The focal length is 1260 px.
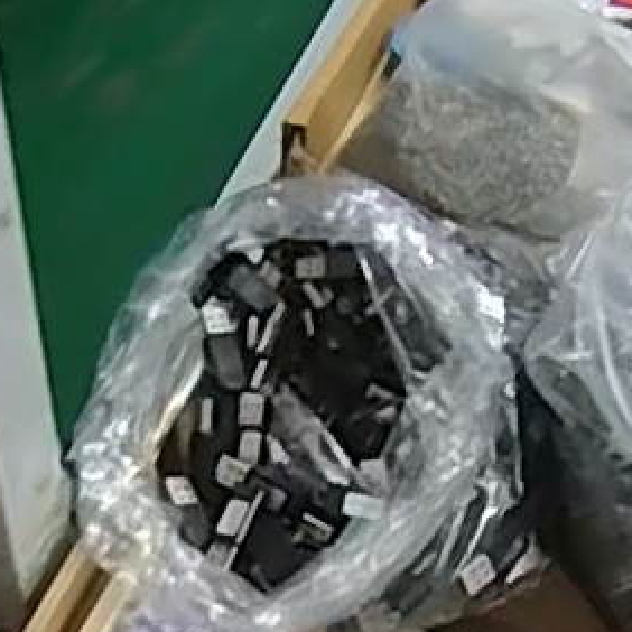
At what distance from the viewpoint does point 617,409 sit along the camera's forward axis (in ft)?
1.509

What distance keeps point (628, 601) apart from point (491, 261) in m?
0.171

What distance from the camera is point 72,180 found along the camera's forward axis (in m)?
0.784

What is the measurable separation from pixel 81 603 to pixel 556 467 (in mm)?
213

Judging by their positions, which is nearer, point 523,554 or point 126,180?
point 523,554

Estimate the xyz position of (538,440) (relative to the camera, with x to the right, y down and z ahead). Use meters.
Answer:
(0.099, 0.055, 0.563)

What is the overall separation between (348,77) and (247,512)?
0.317 meters

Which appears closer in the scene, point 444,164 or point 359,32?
point 444,164

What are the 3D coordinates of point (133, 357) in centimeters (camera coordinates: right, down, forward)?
(-8.1, 1.8, 56.8)

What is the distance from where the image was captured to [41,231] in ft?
2.493

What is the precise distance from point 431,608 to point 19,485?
178 millimetres

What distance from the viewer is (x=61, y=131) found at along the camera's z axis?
0.794 m

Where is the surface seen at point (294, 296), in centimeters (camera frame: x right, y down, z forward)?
(-1.1, -1.0, 62.9)

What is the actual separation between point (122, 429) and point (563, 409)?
7.49 inches

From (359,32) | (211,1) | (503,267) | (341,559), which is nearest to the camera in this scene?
(341,559)

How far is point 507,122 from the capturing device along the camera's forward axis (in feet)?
2.213

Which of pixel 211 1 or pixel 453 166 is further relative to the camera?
pixel 211 1

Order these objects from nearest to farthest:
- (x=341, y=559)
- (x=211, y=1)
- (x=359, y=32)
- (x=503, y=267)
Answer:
(x=341, y=559) < (x=503, y=267) < (x=359, y=32) < (x=211, y=1)

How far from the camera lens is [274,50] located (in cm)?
86.0

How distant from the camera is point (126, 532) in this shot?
21.33 inches

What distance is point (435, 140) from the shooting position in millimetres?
671

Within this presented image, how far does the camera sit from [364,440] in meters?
0.581

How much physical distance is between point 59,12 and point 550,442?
49.0 cm
